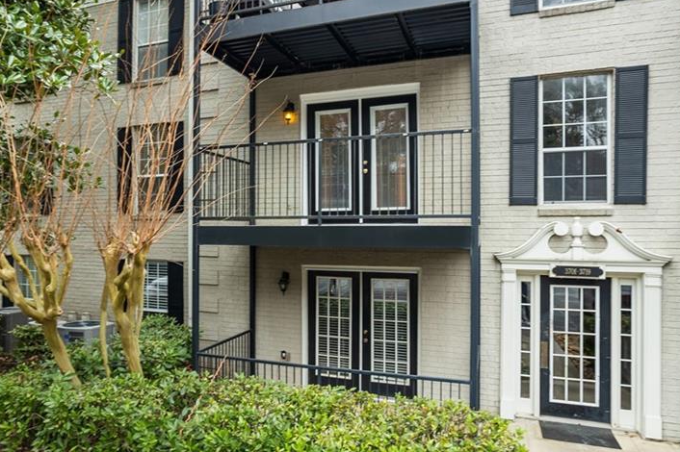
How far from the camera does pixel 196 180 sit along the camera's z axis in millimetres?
6644

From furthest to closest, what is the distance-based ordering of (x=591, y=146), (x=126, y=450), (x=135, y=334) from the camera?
(x=591, y=146), (x=135, y=334), (x=126, y=450)

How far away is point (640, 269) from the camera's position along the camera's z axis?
633 centimetres

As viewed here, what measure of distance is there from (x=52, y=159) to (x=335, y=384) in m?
5.13

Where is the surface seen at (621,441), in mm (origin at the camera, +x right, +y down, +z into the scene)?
(3466, 2683, 6217)

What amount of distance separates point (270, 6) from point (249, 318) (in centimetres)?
485

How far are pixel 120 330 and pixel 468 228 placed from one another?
14.2 feet

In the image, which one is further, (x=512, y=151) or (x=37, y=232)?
(x=512, y=151)

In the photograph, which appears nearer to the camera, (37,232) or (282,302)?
(37,232)

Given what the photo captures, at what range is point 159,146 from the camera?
4.36 m

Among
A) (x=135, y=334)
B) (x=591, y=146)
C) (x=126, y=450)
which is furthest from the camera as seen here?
(x=591, y=146)

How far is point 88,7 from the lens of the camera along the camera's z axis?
28.0ft

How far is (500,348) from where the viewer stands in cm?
675

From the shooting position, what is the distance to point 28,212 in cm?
457

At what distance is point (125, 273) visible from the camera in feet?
15.3

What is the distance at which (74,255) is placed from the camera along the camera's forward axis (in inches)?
349

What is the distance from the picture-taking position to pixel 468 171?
6.83 m

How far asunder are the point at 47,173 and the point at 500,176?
18.8 ft

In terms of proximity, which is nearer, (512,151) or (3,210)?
(3,210)

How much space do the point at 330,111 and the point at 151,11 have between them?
433 centimetres

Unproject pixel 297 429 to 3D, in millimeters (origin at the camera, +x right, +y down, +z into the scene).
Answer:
(-379, 1725, 3925)

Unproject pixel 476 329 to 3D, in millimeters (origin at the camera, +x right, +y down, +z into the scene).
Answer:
(1659, 1277, 5947)

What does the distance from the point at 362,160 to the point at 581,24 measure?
341 centimetres
